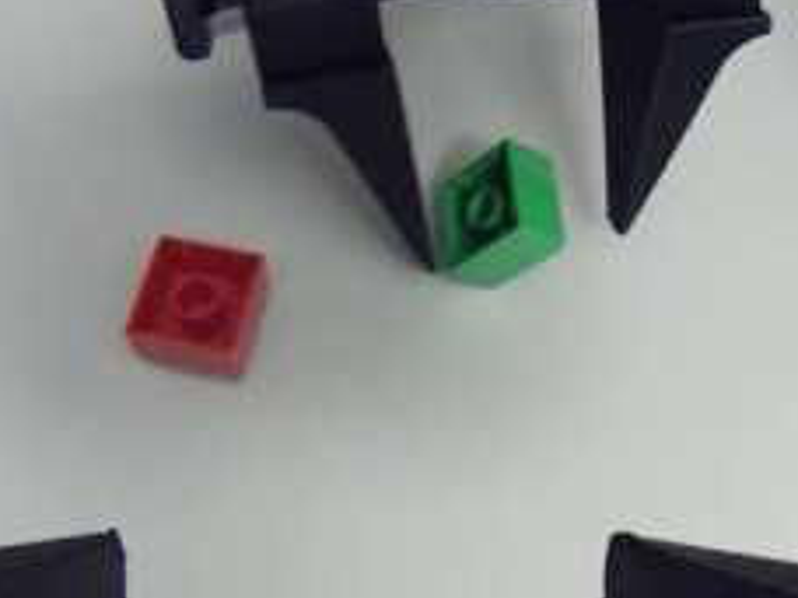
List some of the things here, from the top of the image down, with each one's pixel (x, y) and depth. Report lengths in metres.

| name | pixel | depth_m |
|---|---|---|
| green toy block | [498, 218] | 0.225 |
| red toy block | [197, 305] | 0.227 |

